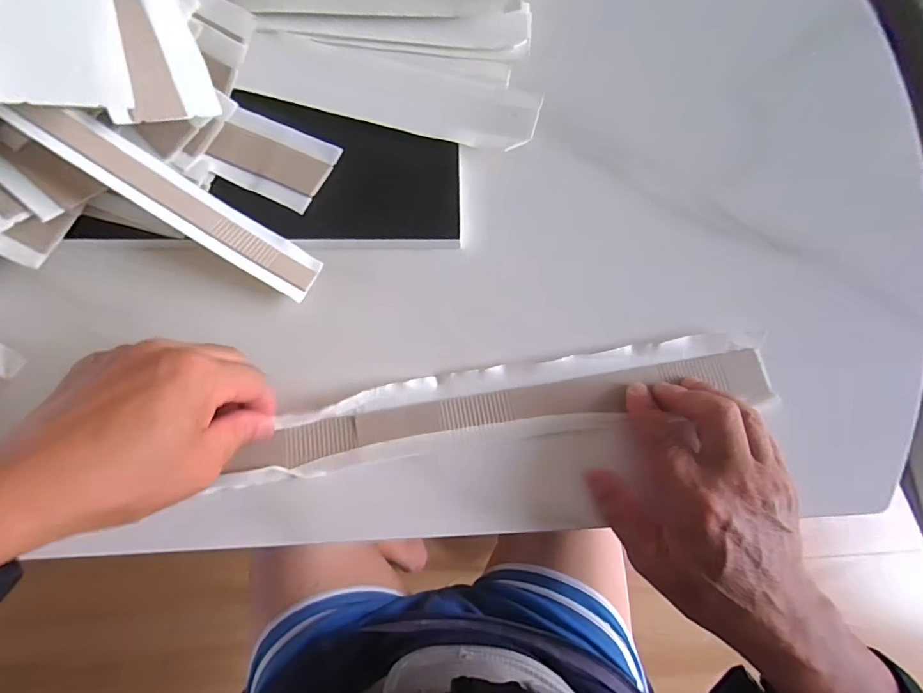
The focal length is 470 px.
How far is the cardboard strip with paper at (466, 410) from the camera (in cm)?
31.9
